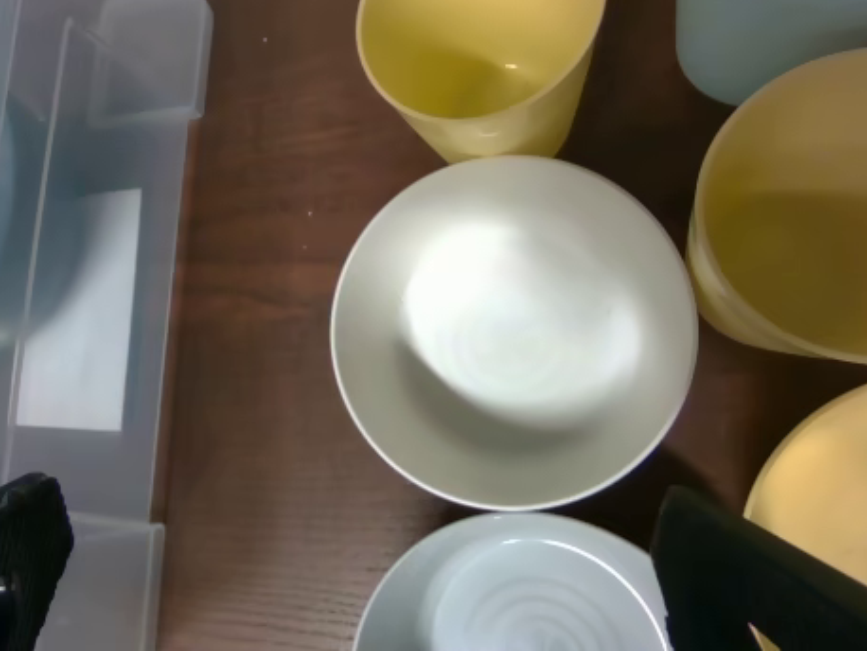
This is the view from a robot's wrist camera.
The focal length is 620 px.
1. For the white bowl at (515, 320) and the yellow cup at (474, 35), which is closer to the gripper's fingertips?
white bowl
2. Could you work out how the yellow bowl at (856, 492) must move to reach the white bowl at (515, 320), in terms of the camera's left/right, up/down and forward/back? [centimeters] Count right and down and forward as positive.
(-10.0, -5.6, +4.6)
